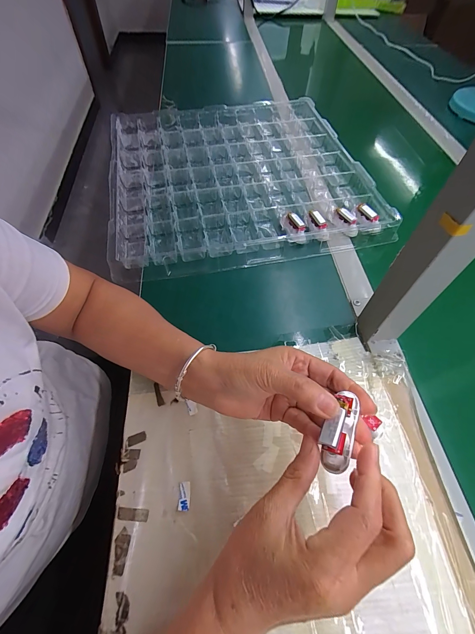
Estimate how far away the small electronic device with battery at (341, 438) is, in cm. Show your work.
Edge pixels: (346, 391), (329, 473)
Actual size ≈ 6.3 cm
Size in the image = √((346 - 329)² + (473 - 391)²) = 84 px
Focal length ≈ 290 px
Distance from the camera = focal length · actual size / size in the image = 290 · 6.3 / 84 = 21.8 cm
